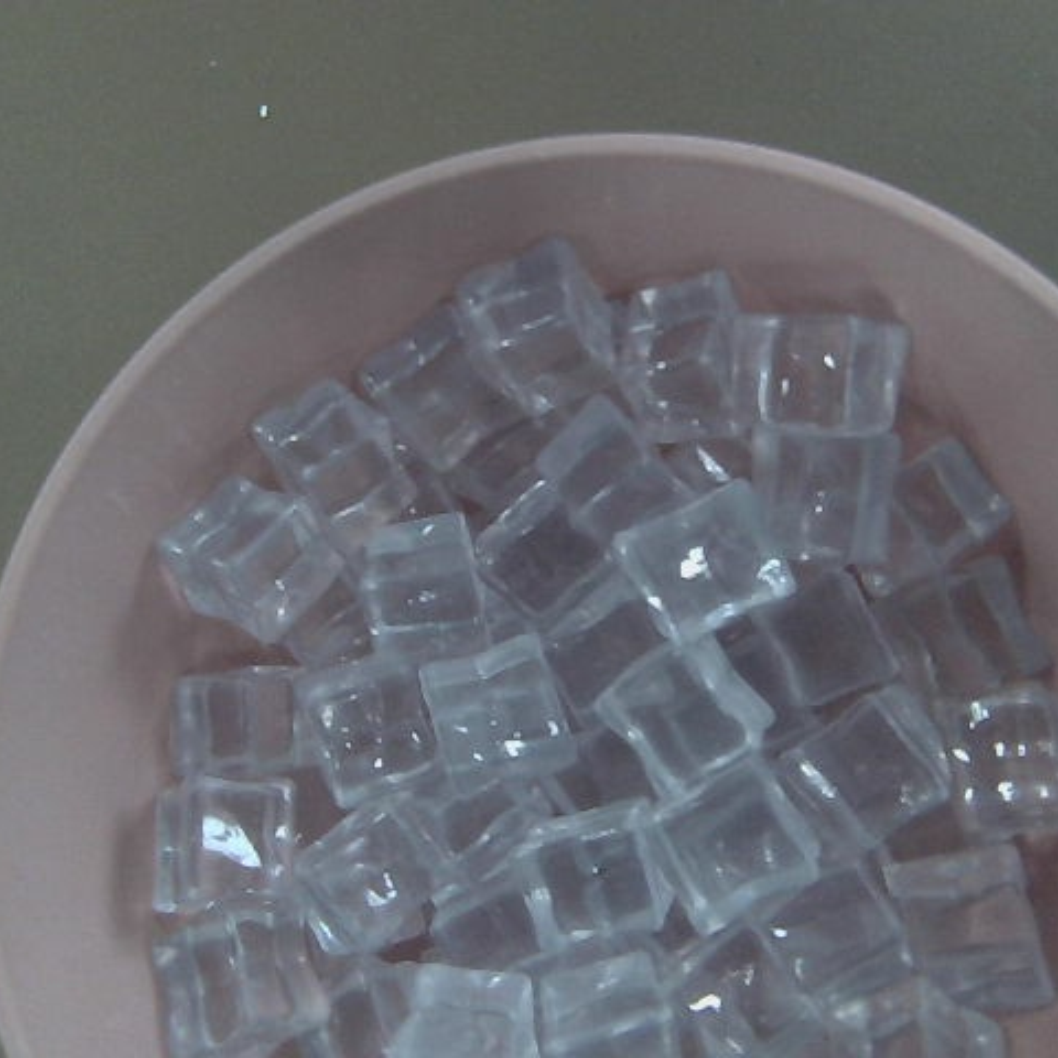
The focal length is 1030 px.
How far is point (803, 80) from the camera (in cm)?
25.7
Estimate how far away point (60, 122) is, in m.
0.268
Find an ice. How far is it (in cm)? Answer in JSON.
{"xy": [247, 560], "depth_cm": 18.7}
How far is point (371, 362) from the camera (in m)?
0.193
